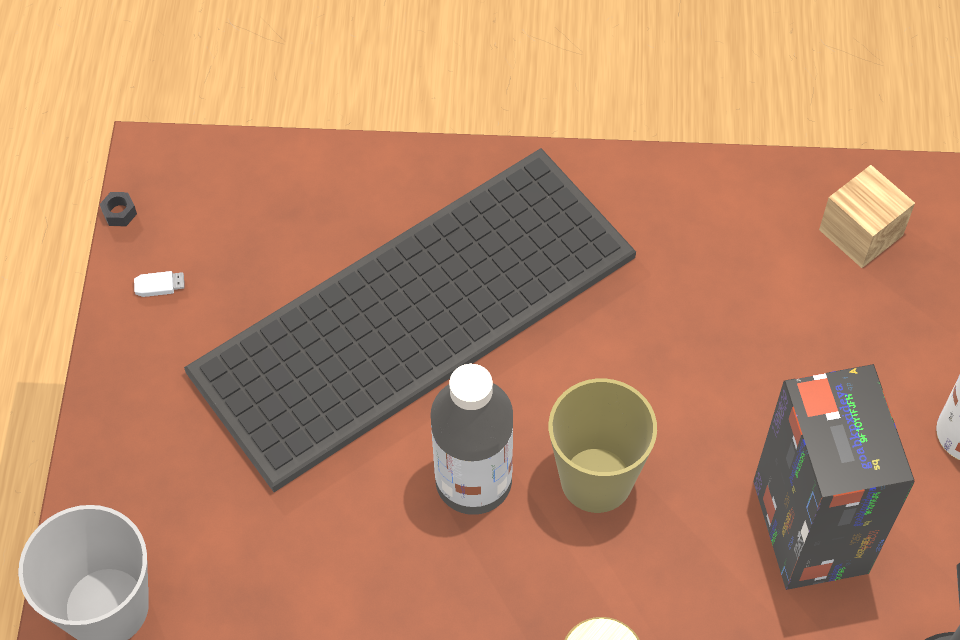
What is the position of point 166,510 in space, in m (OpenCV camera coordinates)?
(-0.242, 0.147, 1.364)

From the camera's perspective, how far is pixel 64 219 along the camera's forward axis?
222.1cm

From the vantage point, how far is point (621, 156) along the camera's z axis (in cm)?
152.4

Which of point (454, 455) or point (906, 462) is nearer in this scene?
point (906, 462)

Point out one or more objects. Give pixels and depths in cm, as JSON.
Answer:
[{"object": "plug", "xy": [158, 283], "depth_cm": 145.6}, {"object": "cup", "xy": [87, 573], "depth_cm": 133.3}]

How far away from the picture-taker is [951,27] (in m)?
2.359

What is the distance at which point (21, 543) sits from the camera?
2.006 metres

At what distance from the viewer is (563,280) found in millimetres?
1443

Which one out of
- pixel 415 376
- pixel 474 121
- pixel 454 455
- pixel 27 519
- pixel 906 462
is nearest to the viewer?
pixel 906 462

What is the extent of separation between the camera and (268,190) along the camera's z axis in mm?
1510

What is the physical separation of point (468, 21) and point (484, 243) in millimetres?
970

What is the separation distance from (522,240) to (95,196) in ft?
3.079

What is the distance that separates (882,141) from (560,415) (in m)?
1.100

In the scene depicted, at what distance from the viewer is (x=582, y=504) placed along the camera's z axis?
53.09 inches

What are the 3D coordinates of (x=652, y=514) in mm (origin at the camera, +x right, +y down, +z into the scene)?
(133, 149, 1359)

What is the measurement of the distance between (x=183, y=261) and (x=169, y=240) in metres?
0.025

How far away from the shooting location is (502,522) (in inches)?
53.42

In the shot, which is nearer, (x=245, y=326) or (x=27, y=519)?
(x=245, y=326)
